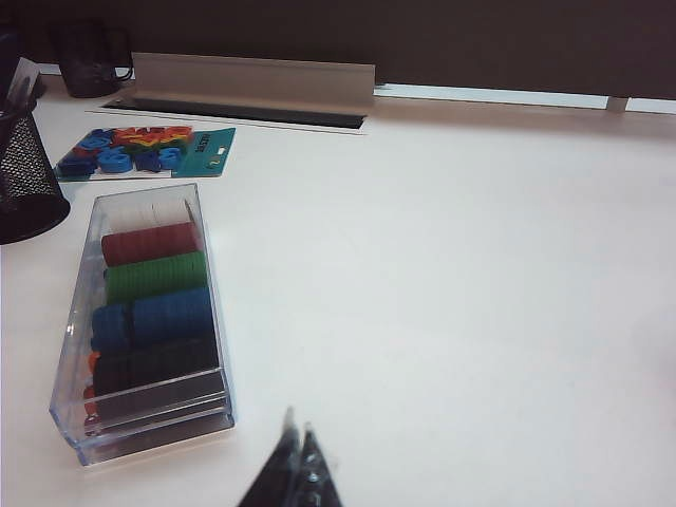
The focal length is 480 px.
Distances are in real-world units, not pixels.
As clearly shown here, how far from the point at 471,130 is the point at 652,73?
0.779 feet

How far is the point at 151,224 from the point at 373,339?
0.18m

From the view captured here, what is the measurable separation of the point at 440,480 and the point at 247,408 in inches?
4.11

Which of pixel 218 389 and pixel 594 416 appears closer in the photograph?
pixel 218 389

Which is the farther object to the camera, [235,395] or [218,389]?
[235,395]

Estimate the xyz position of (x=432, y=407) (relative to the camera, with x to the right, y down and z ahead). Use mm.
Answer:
(47, 83, 257)

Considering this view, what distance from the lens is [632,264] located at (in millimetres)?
359

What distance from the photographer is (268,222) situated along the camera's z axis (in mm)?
415

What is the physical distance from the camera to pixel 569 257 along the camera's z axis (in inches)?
14.47

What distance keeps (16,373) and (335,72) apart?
522mm

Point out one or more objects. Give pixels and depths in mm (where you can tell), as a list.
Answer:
- container [26, 180]: 390 mm
- clear chip case [153, 318]

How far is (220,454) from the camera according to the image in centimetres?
23.6

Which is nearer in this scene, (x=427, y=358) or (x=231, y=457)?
(x=231, y=457)

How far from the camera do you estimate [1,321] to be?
1.035 ft

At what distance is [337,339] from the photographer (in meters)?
0.30

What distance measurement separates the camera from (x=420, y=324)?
1.011ft

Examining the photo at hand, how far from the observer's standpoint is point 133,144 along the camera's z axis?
530 millimetres

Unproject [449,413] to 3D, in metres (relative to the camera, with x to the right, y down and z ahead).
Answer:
(0.055, 0.085, 0.253)
